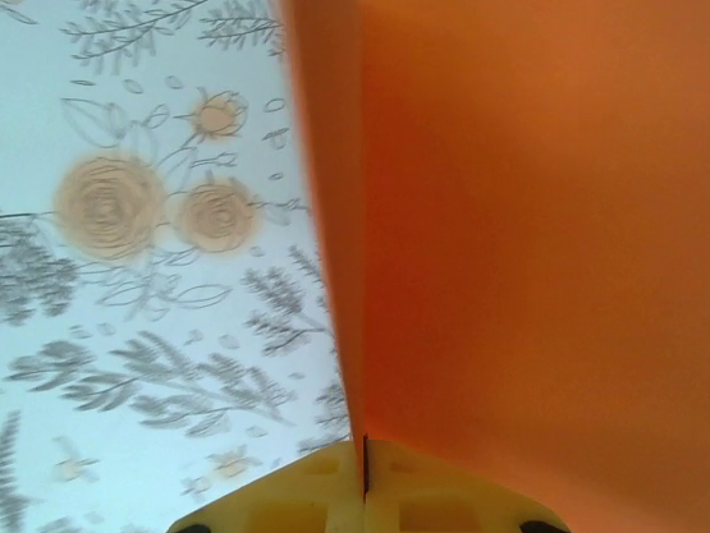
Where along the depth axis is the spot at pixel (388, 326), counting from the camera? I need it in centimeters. 18.1 centimeters.
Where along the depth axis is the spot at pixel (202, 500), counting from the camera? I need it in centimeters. 19.5 centimeters.
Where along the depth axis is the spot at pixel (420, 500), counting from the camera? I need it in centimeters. 6.9 centimeters.
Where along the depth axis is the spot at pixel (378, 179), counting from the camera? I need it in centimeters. 18.4 centimeters.
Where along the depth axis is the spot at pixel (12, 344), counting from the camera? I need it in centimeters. 19.2 centimeters.
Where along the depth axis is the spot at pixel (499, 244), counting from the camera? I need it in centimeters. 17.7 centimeters.
